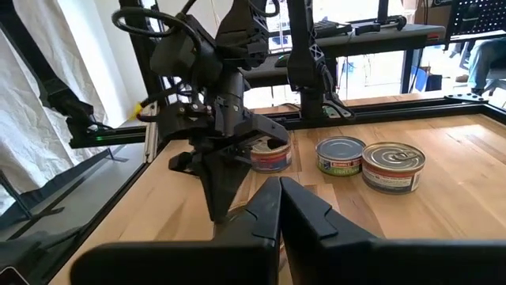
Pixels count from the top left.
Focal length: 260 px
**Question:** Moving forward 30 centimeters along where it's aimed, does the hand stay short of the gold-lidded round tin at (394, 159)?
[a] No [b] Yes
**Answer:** a

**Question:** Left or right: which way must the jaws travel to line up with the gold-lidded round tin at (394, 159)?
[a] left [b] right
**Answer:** b

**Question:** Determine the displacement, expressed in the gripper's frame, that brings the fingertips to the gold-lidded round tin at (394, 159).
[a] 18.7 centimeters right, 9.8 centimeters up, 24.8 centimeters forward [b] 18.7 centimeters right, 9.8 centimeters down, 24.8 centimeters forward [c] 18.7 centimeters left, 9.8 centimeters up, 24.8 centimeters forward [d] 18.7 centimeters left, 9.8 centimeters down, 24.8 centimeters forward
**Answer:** b

